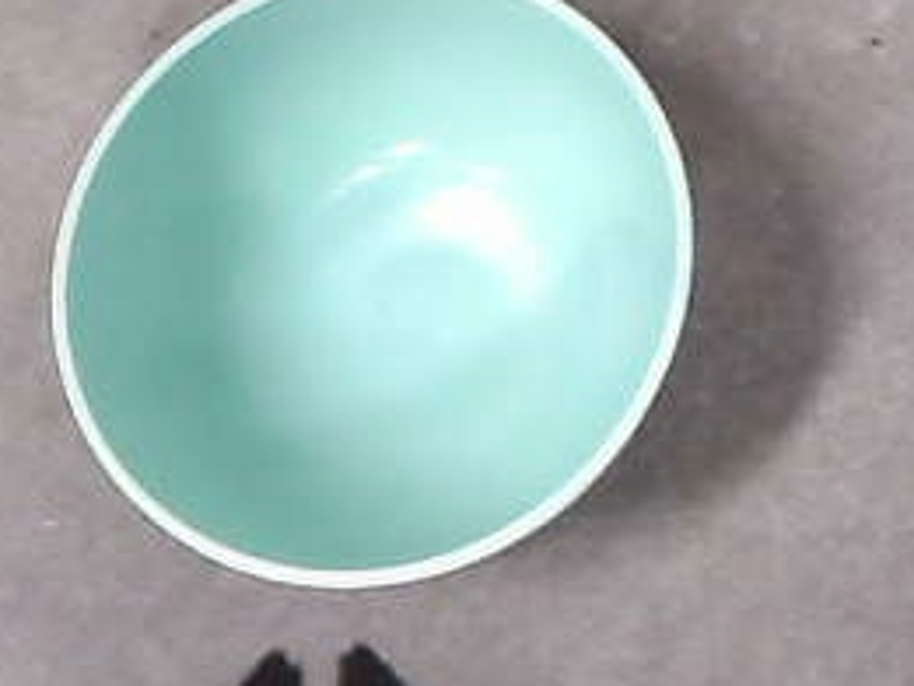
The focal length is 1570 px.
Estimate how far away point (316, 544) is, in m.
0.30
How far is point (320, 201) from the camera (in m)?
0.35
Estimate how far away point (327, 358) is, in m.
0.34
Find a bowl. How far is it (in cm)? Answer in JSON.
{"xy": [372, 267], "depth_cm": 34.5}
